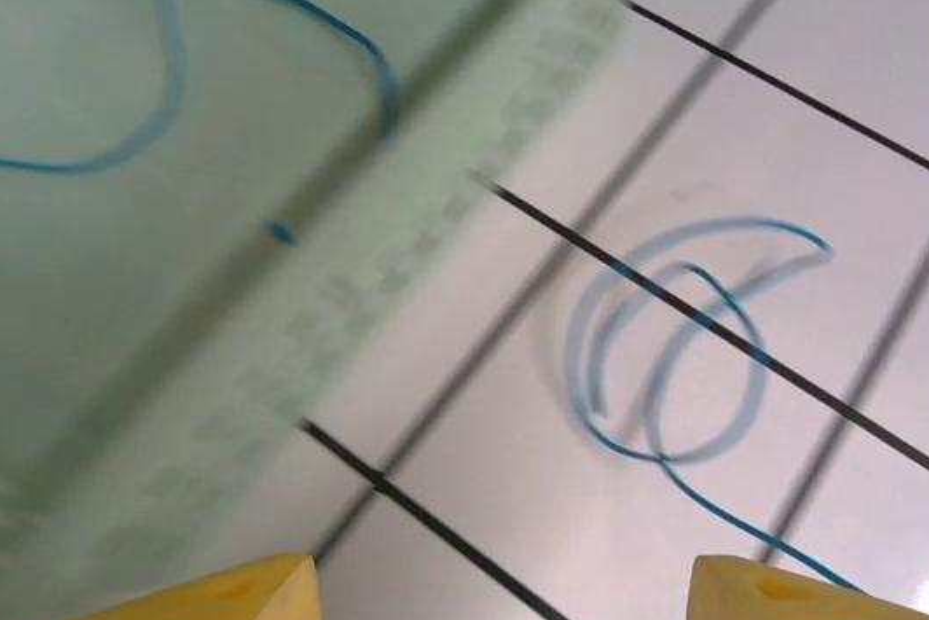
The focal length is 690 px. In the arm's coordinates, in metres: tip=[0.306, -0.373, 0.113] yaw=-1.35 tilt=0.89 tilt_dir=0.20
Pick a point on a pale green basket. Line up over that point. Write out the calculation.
Pale green basket: at (138, 344)
Where the gripper would land: (493, 617)
Offset right in the image ≈ -0.109 m
Offset up in the image ≈ 0.078 m
Image right, in the arm's axes = (cos(yaw), sin(yaw)) = (cos(-1.35), sin(-1.35)) = (0.219, -0.976)
Image up, in the arm's axes = (-sin(yaw), cos(yaw)) = (0.976, 0.219)
Move = offset right * image right + offset up * image up = -0.109 * (0.219, -0.976) + 0.078 * (0.976, 0.219) = (0.052, 0.123) m
New position = tip + move = (0.306, -0.373) + (0.052, 0.123) = (0.358, -0.250) m
Length of the move = sqrt(0.052^2 + 0.123^2) = 0.134 m
Lined up to begin with (within 0.02 m)? 0.134 >= 0.02, so no
